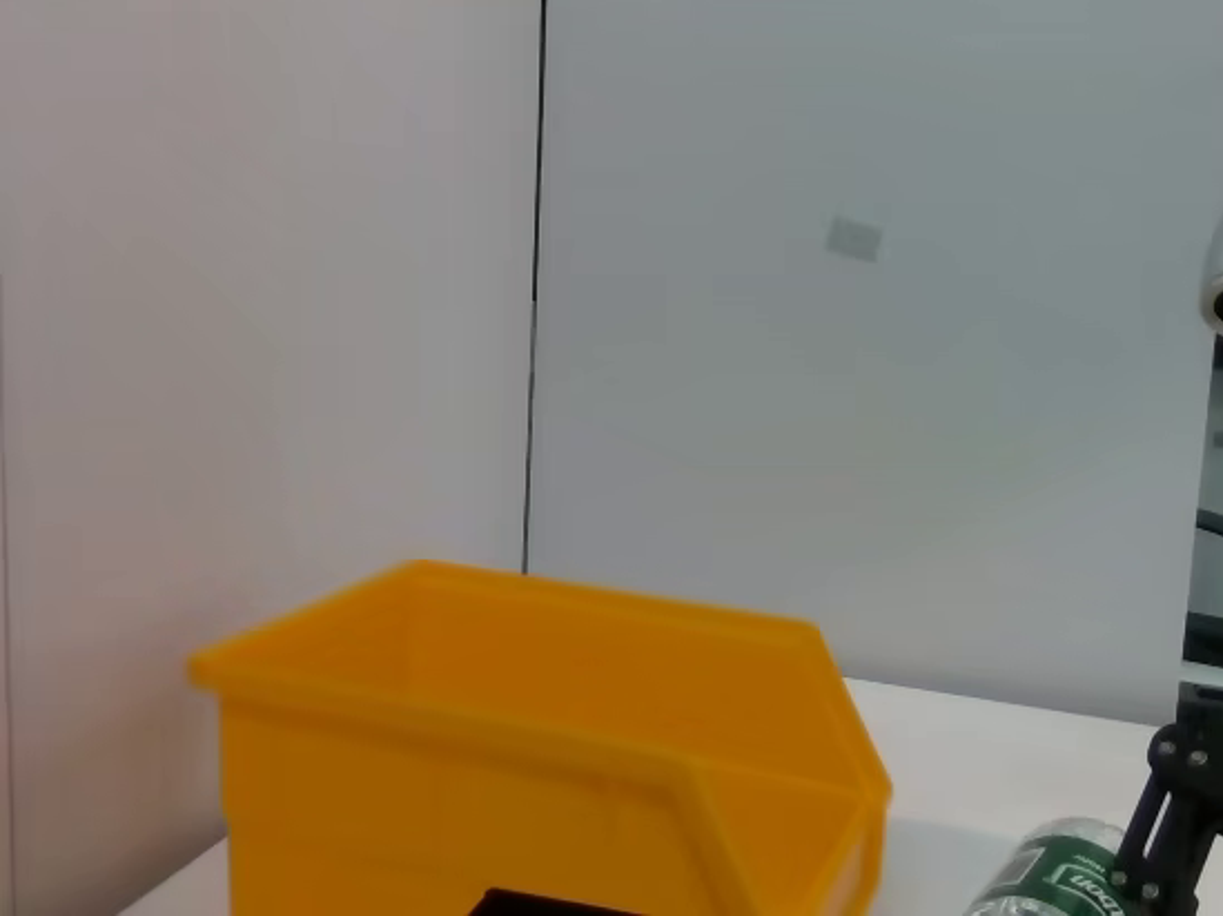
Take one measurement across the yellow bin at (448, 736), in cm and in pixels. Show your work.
Actual size: about 23.2 cm
Opposite edges: (223, 738), (867, 738)
Size in the image = 867 - 223 = 644 px
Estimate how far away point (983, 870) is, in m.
0.588
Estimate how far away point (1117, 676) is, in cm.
79.0
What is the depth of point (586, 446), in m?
0.850
